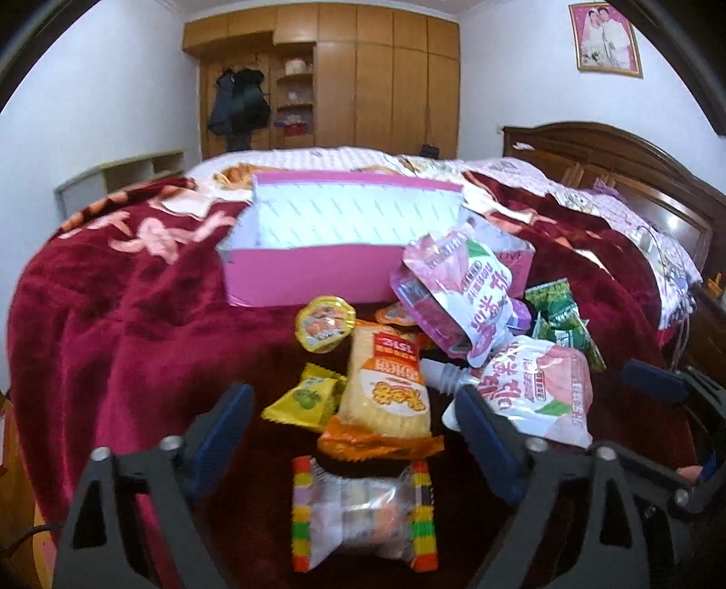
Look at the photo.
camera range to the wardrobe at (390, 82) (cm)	216.6
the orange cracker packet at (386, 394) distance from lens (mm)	118
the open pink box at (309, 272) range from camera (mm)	194
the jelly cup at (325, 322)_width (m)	0.039
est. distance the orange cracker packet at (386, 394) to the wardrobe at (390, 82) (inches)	126.0
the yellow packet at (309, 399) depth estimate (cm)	13.2
